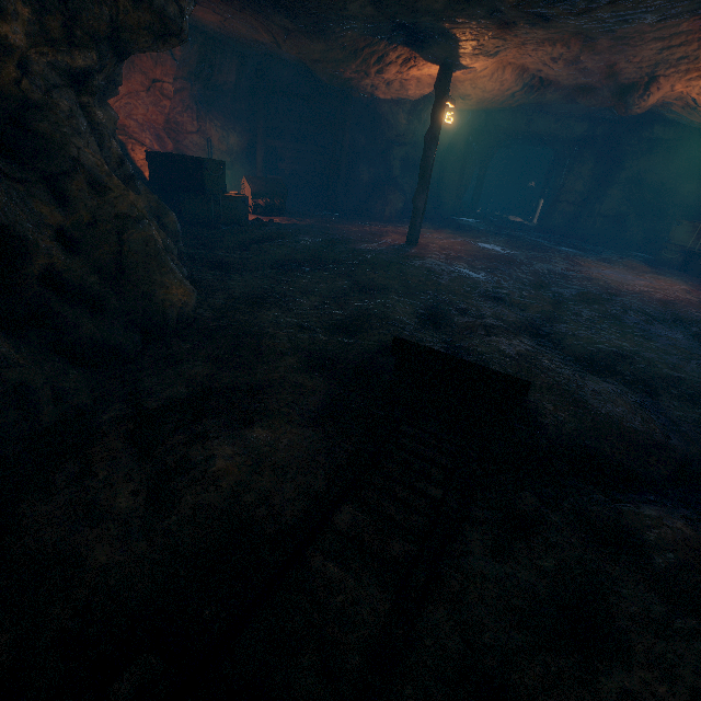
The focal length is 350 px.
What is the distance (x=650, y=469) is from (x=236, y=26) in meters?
13.3

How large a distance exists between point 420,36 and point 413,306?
7.26 metres

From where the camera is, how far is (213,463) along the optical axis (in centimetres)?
255

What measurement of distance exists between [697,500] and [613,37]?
34.4ft

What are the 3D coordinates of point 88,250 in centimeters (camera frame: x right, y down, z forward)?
(-299, -114, 399)

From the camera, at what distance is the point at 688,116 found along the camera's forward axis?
11.3m

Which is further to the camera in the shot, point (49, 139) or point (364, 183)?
point (364, 183)

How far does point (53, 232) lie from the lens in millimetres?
3684

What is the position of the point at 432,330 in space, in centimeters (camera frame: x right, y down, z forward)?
(127, -32, 545)

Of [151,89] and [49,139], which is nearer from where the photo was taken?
[49,139]

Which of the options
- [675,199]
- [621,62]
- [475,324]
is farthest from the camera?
[675,199]

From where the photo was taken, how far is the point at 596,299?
313 inches

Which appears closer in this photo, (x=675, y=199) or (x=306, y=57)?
(x=306, y=57)

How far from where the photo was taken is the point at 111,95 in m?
6.84

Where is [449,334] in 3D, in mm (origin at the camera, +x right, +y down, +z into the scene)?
(1505, -241, 5320)

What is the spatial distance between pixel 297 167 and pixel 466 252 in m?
8.55

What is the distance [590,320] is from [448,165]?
1577 centimetres

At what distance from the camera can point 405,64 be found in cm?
1019

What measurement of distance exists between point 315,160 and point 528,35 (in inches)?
374

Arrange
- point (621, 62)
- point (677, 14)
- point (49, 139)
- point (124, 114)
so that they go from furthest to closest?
point (124, 114), point (621, 62), point (677, 14), point (49, 139)

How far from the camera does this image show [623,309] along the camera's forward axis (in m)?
7.60

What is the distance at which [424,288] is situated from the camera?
730 cm

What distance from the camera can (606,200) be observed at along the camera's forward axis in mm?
16938
